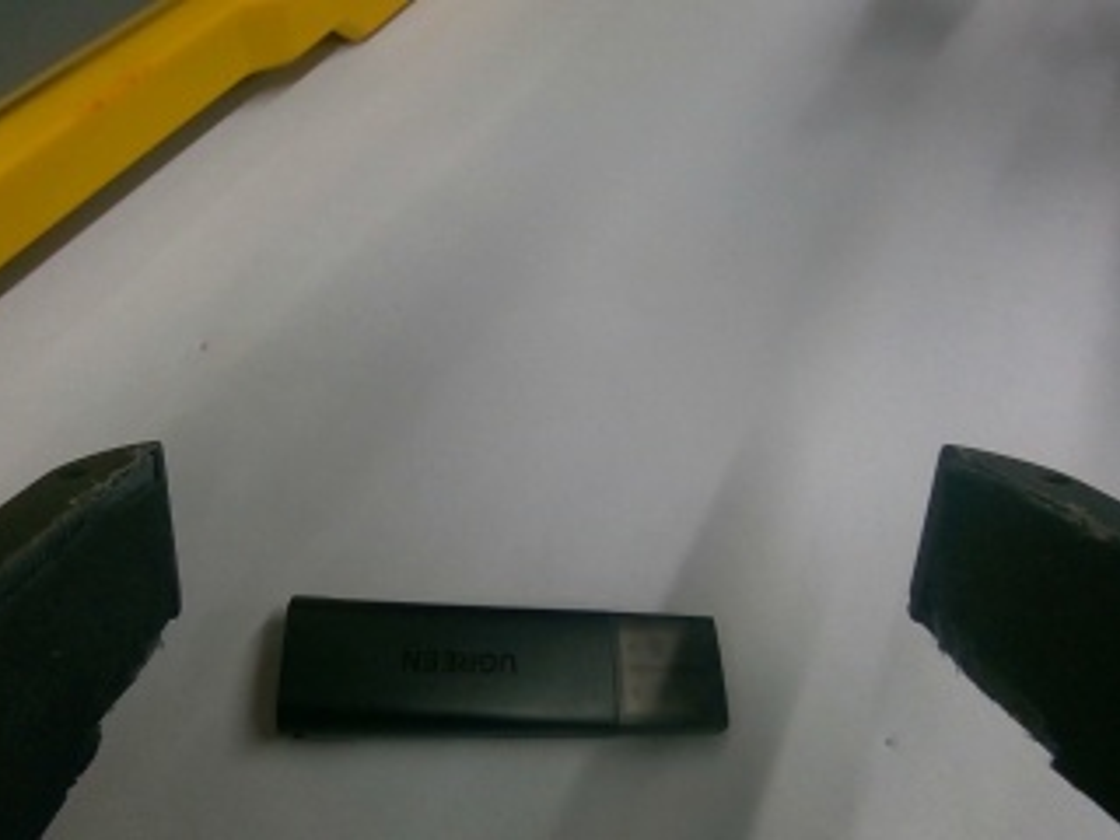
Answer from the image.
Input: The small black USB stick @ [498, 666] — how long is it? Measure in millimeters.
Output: It measures roughly 61 millimeters.
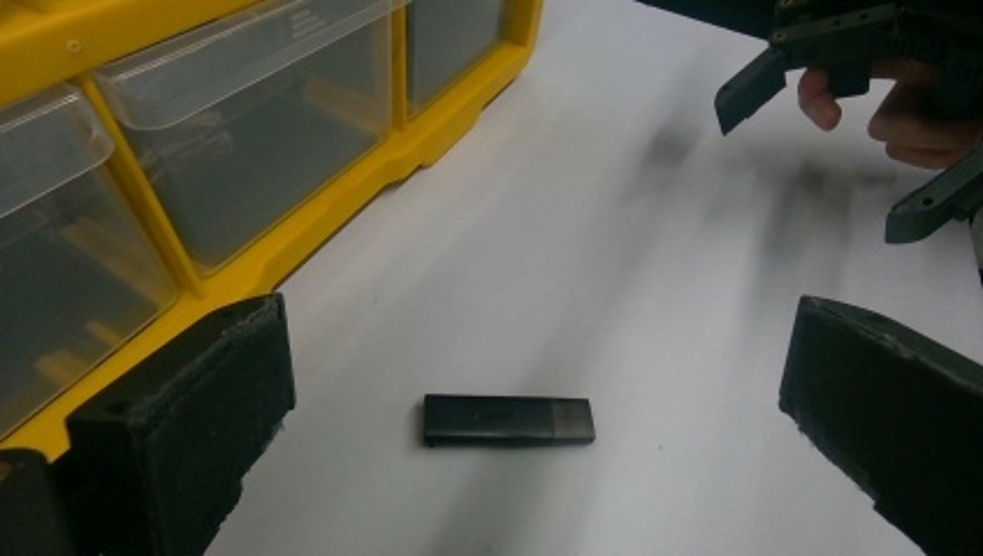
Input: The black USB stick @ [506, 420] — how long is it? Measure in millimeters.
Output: It measures roughly 61 millimeters.
